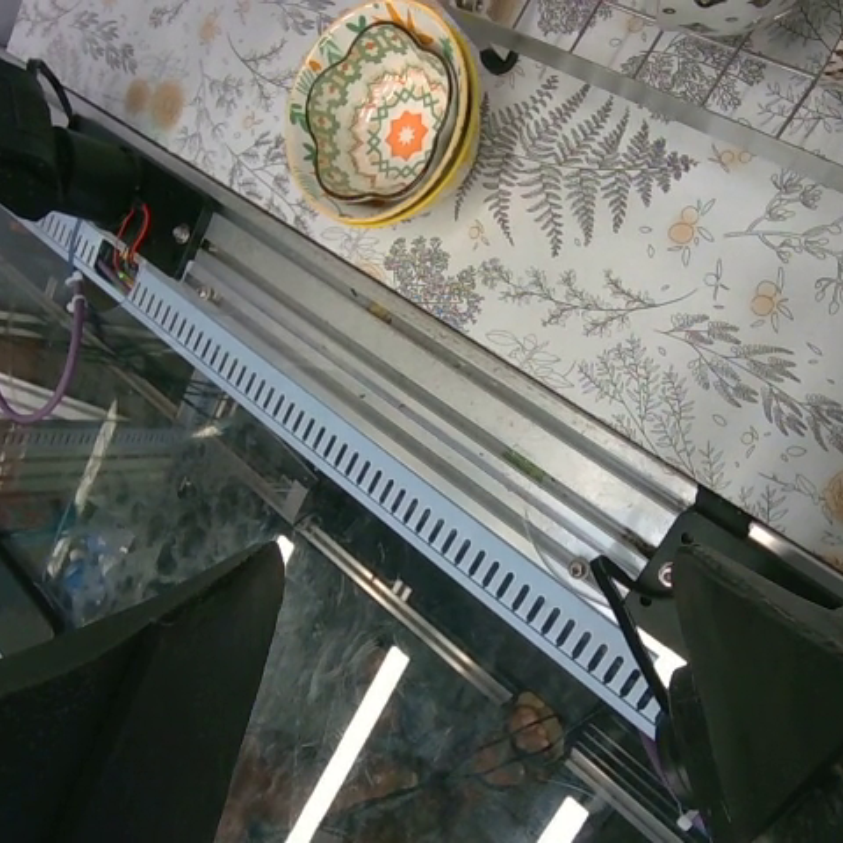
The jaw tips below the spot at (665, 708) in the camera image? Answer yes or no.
No.
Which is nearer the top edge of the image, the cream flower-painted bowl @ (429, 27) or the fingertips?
The cream flower-painted bowl @ (429, 27).
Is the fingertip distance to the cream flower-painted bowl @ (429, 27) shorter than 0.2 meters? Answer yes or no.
No.
